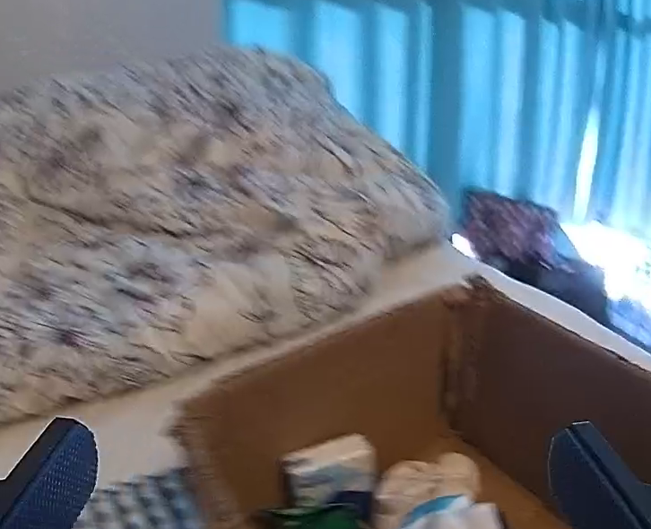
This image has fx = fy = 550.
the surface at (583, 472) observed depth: 9.4 cm
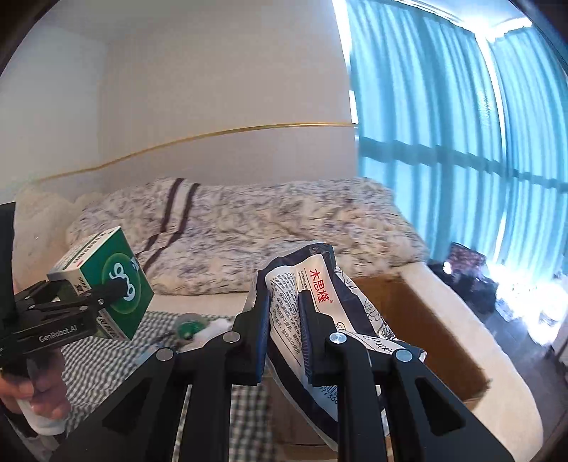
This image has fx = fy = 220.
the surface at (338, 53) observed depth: 101.1 cm
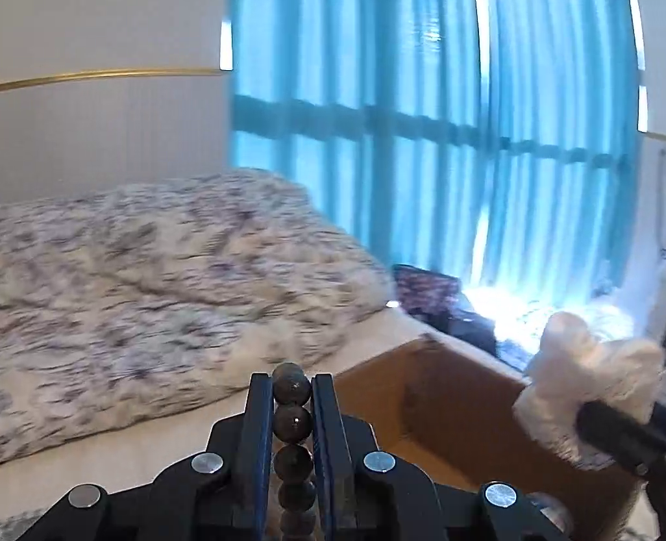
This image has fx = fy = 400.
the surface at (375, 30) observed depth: 158.4 cm
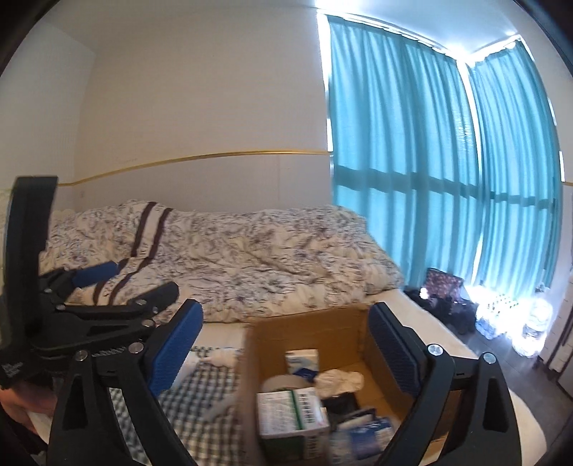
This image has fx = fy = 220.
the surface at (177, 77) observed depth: 110.1 cm
